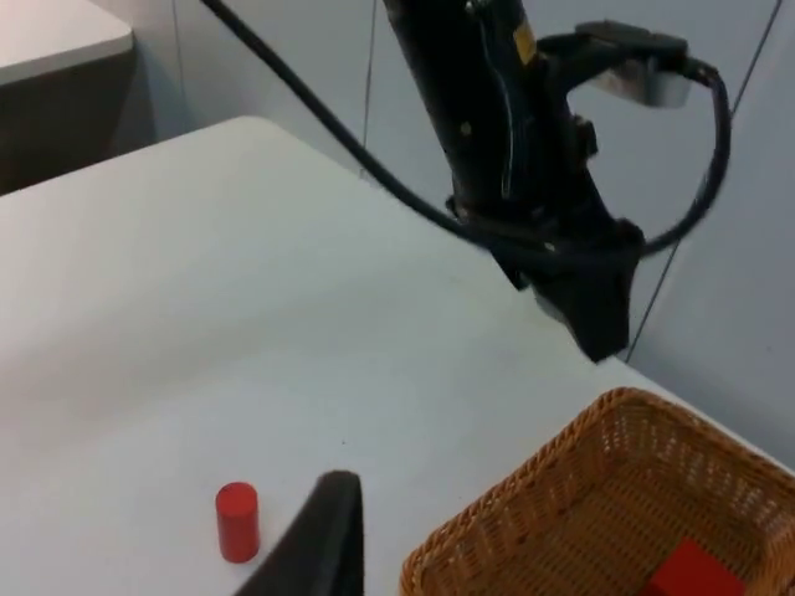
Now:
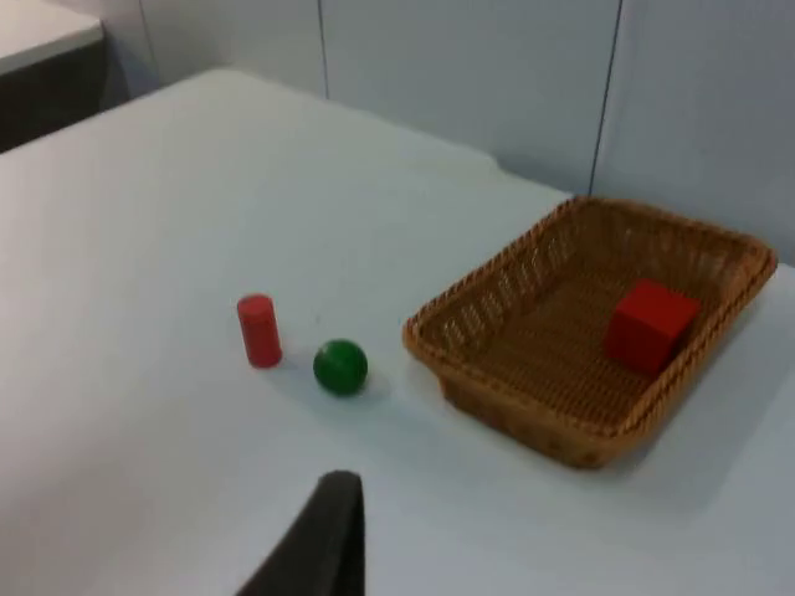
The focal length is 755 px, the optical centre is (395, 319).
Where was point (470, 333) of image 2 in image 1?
[479, 564]
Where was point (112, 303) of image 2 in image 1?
[83, 431]
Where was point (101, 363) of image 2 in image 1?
[56, 520]
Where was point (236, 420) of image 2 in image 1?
out of view
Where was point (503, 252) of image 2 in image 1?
[531, 463]
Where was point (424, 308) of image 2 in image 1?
[430, 539]
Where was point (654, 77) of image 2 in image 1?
[729, 263]
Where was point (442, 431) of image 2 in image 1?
out of view
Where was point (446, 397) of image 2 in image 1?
out of view
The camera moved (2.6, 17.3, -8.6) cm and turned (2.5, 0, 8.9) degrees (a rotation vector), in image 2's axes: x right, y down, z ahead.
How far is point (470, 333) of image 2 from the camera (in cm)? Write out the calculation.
Match in image 1: (479, 564)
Lens distortion: small
Corrected for the turn = (479, 564) rotated by (-2.5, 0, -8.9) degrees = (520, 585)
Parallax in y = 585 - 333 = 252 px
Pixels from centre = 585 - 319 = 266 px
Depth = (focal length * move down - pixels from centre * move ahead) / parallax = (755 * 17.3 - 266 * (-8.6)) / 252 = (13061.5 - (-2287.6)) / 252 = 15349.1 / 252 = 60.9 cm
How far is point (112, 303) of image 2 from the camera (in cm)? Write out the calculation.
Match in image 1: (83, 431)
Lens distortion: small
Corrected for the turn = (83, 431) rotated by (-2.5, 0, -8.9) degrees = (104, 512)
Parallax in y = 512 - 303 = 209 px
Pixels from centre = 512 - 319 = 193 px
Depth = (focal length * move down - pixels from centre * move ahead) / parallax = (755 * 17.3 - 193 * (-8.6)) / 209 = (13061.5 - (-1659.8)) / 209 = 14721.3 / 209 = 70.4 cm
